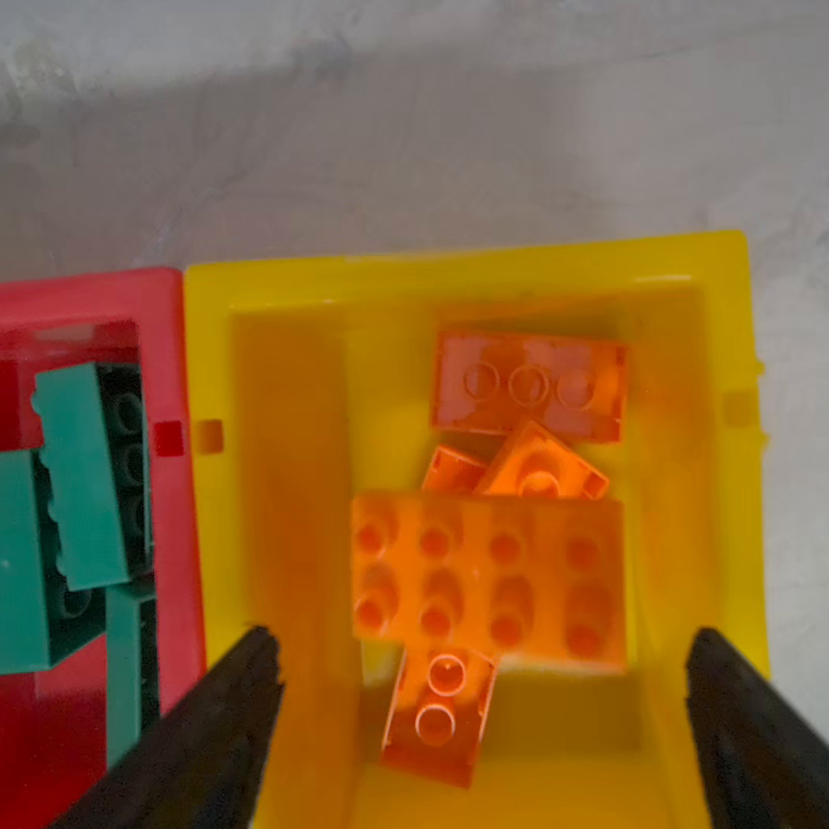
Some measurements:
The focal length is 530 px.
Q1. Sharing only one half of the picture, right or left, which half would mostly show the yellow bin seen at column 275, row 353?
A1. Left

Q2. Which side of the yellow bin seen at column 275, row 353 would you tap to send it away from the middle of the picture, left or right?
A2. Right

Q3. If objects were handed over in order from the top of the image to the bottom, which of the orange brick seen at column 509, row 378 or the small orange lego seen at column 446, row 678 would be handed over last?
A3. The small orange lego

